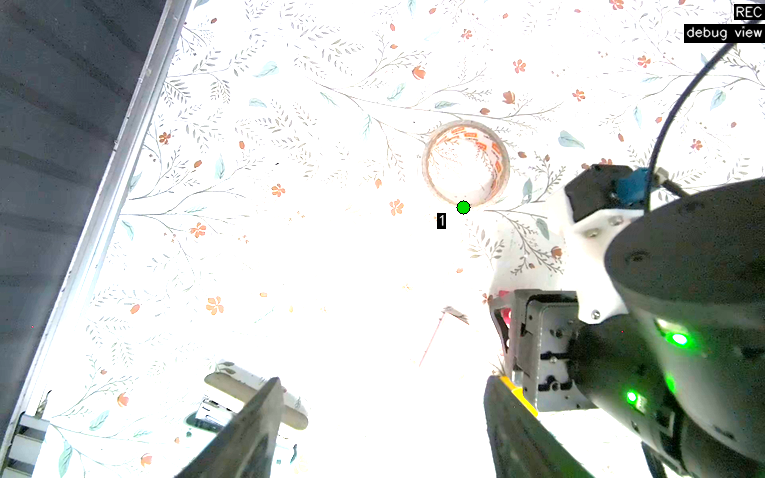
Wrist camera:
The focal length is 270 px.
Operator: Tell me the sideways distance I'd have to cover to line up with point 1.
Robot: right by 8.2 centimetres
